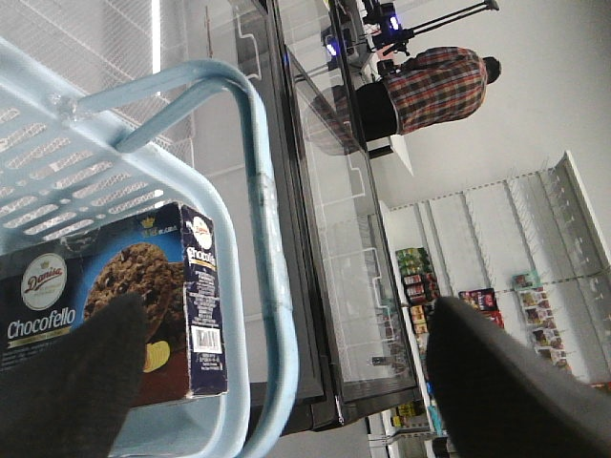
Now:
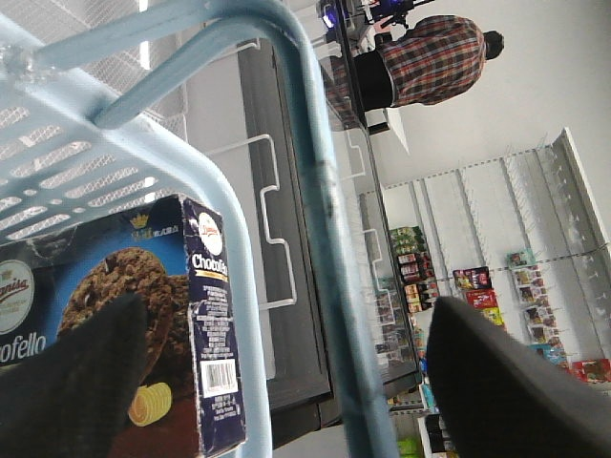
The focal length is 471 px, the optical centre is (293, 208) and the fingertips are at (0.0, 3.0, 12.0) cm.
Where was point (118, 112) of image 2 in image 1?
[134, 140]
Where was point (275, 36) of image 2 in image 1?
[235, 92]
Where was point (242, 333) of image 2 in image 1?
[226, 311]
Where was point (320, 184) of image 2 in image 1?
[257, 187]
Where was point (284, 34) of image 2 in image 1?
[243, 90]
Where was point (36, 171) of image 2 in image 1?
[70, 184]
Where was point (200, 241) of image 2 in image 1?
[194, 238]
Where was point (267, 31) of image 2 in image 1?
[231, 89]
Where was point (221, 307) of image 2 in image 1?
[209, 288]
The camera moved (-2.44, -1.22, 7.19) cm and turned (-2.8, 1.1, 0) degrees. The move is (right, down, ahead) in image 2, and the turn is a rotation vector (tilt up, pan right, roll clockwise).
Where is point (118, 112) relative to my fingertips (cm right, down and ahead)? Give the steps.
In image 1: (134, 140)
Lens distortion: small
Without the rotation = (134, 140) rotated by (2.8, -1.1, 0) degrees = (122, 116)
Parallax in x = 122 − 118 = 4 px, too small to triangulate
Depth ≈ 20.4 cm
Right of the camera = (x − centre x) × depth / focal length = (118 − 293) × 20.4 / 471 = -7.6 cm
Down from the camera = (y − centre y) × depth / focal length = (112 − 208) × 20.4 / 471 = -4.2 cm
Offset = (right, down, depth) − fingertips = (-7.6, -4.2, 20.4) − (0.0, 3.0, 12.0) = (-7.6, -7.2, 8.4) cm
Between the fingers? no
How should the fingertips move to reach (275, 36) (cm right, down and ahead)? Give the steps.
In image 1: (235, 92)
Lens distortion: small
Without the rotation = (235, 92) rotated by (2.8, -1.1, 0) degrees = (225, 67)
Parallax in x = 225 − 275 = -50 px
Pixels from centre = 225 − 293 = -68 px
Depth = (focal length × move right − pixels from centre × move ahead) / parallax = (471 × (-2.44) − (-68) × 7.19) / (-50) = (-1149.24 − (-488.92)) / (-50) = -660.32 / (-50) = 13.2 cm
Right of the camera = (x − centre x) × depth / focal length = (275 − 293) × 13.2 / 471 = -0.5 cm
Down from the camera = (y − centre y) × depth / focal length = (36 − 208) × 13.2 / 471 = -4.8 cm
Offset = (right, down, depth) − fingertips = (-0.5, -4.8, 13.2) − (0.0, 3.0, 12.0) = (-0.5, -7.8, 1.2) cm
Between the fingers? no
